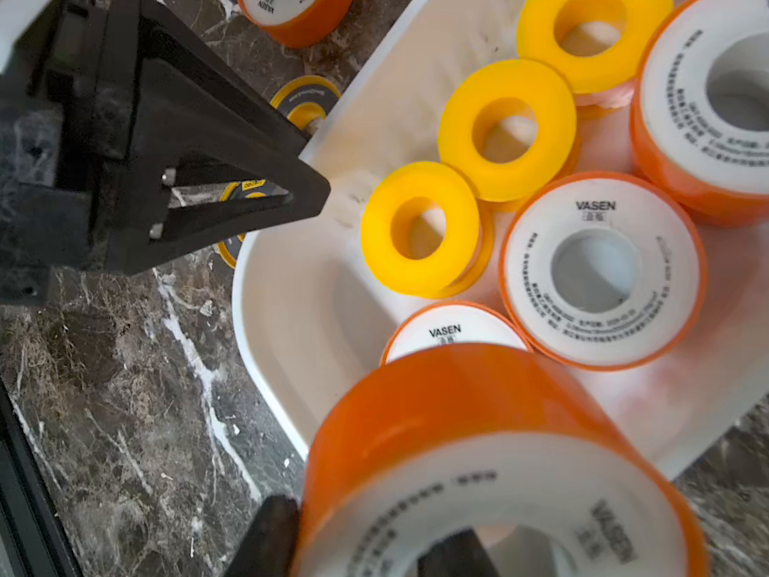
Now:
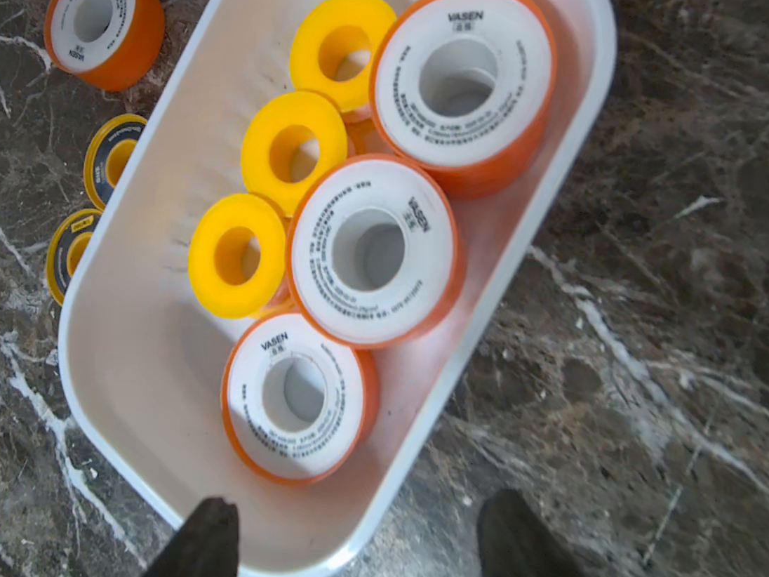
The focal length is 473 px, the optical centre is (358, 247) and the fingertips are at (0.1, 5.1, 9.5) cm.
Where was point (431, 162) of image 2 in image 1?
[706, 181]
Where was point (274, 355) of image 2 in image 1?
[440, 345]
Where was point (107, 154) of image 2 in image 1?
[286, 114]
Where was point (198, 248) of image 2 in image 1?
[375, 209]
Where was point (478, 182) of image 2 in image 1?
[767, 216]
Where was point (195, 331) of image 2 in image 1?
[351, 295]
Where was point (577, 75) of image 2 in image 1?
out of view
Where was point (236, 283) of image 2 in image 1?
[411, 257]
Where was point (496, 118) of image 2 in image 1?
out of view
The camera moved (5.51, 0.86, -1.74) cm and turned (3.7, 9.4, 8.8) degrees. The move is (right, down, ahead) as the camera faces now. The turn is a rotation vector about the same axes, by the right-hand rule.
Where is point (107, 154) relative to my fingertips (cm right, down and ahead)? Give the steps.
Match in image 1: (286, 114)
Lens distortion: small
Without the rotation = (286, 114) rotated by (-3.7, -9.4, -8.8) degrees = (188, 160)
Shift in x = 188 - 107 = 81 px
Pixels from centre = 188 - 358 = -170 px
Depth = (focal length * move right - pixels from centre * move ahead) / shift = (473 * 5.51 - (-170) * (-1.74)) / 81 = (2606.23 - 295.8) / 81 = 2310.43 / 81 = 28.5 cm
Right of the camera ≈ -15.2 cm
Down from the camera ≈ -5.3 cm
Offset = (right, down, depth) - fingertips = (-15.2, -5.3, 28.5) - (0.1, 5.1, 9.5) = (-15.3, -10.4, 19.0) cm
Would the fingertips close on that exact spot? no
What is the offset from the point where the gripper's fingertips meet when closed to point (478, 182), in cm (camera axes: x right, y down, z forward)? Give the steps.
Match in image 1: (767, 216)
Lens distortion: small
Without the rotation = (767, 216) rotated by (-3.7, -9.4, -8.8) degrees = (640, 199)
Shift in x = 640 - 478 = 162 px
Pixels from centre = 640 - 358 = 282 px
Depth = (focal length * move right - pixels from centre * move ahead) / shift = (473 * 5.51 - 282 * (-1.74)) / 162 = (2606.23 - (-490.68)) / 162 = 3096.91 / 162 = 19.1 cm
Right of the camera = (x - centre x) * depth / focal length = (478 - 358) * 19.1 / 473 = 4.8 cm
Down from the camera = (y - centre y) * depth / focal length = (182 - 247) * 19.1 / 473 = -2.6 cm
Offset = (right, down, depth) - fingertips = (4.8, -2.6, 19.1) - (0.1, 5.1, 9.5) = (4.7, -7.7, 9.6) cm
Would the fingertips close on that exact spot? no
